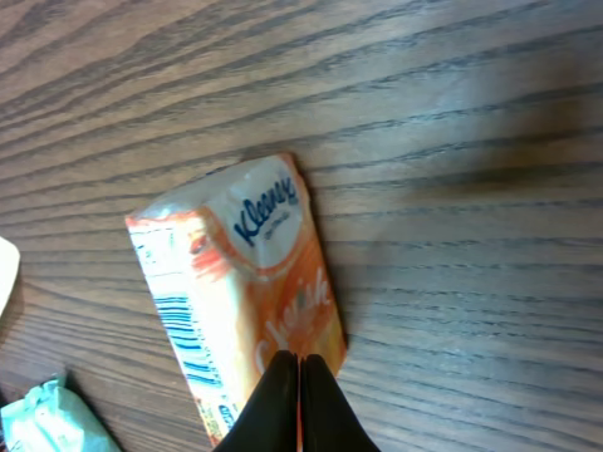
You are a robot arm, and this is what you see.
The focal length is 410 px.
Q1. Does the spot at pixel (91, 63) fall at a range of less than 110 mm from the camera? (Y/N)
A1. N

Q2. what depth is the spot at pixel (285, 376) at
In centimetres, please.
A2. The depth is 7.9 cm.

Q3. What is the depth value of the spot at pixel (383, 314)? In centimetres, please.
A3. 13.4 cm from the camera.

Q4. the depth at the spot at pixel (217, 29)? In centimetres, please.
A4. Approximately 12.3 cm.

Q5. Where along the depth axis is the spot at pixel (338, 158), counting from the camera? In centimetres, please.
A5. 12.2 cm.

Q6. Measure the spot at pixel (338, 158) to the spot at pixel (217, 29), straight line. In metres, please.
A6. Estimated: 0.054 m.

